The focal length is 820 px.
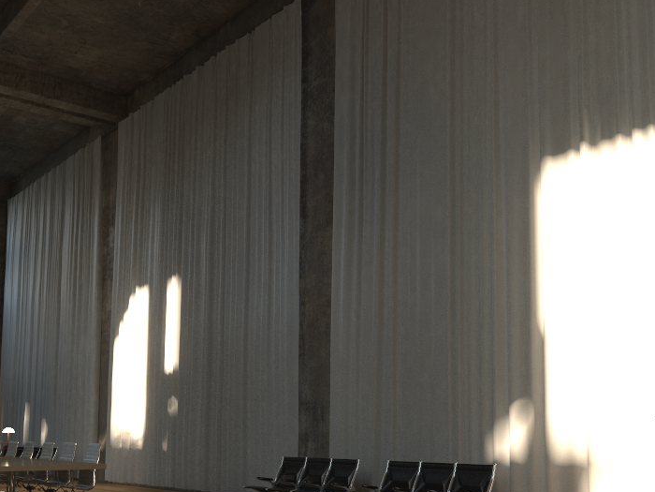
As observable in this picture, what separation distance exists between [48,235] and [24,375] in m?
4.17

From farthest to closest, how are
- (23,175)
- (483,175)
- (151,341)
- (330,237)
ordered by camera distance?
1. (23,175)
2. (151,341)
3. (330,237)
4. (483,175)

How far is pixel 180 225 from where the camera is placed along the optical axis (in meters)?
17.5

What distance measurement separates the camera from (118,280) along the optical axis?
64.5 ft

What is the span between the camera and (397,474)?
393 inches

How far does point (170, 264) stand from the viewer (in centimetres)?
1761

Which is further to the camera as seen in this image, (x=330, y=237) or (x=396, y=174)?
(x=330, y=237)

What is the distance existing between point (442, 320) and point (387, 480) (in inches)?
88.6

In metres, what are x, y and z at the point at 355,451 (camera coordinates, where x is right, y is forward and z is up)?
(0.40, 11.84, -3.01)

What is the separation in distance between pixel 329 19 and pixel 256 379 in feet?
20.4

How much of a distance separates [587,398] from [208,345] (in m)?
8.69

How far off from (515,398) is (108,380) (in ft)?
42.1

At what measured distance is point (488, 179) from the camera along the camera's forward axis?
418 inches

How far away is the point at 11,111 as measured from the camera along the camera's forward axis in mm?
22178

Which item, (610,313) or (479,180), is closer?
(610,313)

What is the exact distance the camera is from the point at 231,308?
1531cm

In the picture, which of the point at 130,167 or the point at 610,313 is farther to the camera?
the point at 130,167

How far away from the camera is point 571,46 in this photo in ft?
32.3

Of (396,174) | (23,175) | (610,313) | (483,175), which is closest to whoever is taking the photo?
(610,313)

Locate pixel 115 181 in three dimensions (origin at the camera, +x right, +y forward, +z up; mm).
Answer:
(-5223, 21008, 1553)

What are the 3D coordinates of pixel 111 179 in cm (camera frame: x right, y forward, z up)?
(-537, 2123, 161)

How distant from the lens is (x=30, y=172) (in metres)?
26.7

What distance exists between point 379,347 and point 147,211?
8774 millimetres
